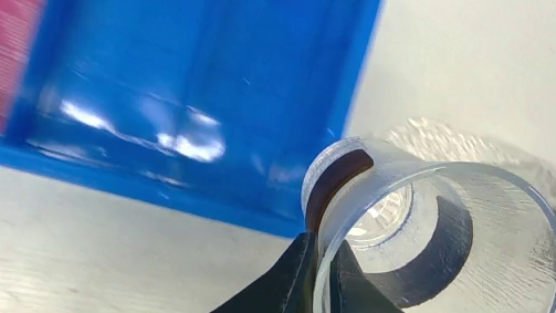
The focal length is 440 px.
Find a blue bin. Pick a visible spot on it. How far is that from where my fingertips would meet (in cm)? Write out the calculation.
Where the fingertips would meet: pixel (323, 246), depth: about 14.9 cm
Blue bin: pixel (199, 50), depth: about 31.2 cm
Forward = object depth - fingertip depth = 31.2 - 14.9 = 16.3 cm
Right of the fingertips: about -9.5 cm
Down from the fingertips: about -12.2 cm
Straight-line distance = sqrt(forward^2 + right^2 + down^2) = sqrt(16.3^2 + (-9.5)^2 + (-12.2)^2) = 22.5 cm
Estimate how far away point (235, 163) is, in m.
0.330
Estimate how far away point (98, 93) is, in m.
0.287
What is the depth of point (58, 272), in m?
0.289
